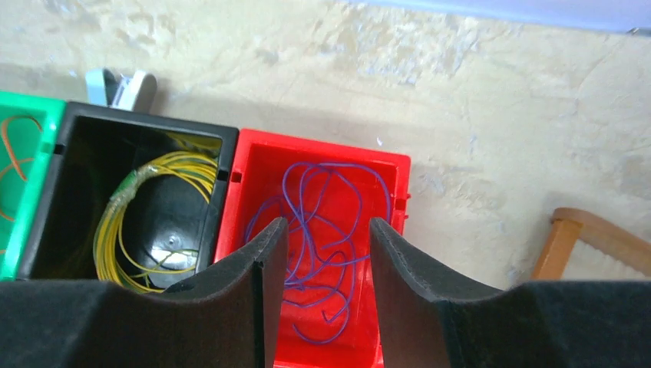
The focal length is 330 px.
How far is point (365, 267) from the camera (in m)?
0.30
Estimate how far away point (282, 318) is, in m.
0.29
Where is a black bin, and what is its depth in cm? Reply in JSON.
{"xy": [111, 139], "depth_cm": 26.0}
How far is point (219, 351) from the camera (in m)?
0.06
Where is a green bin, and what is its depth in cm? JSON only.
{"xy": [21, 132], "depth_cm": 29.0}
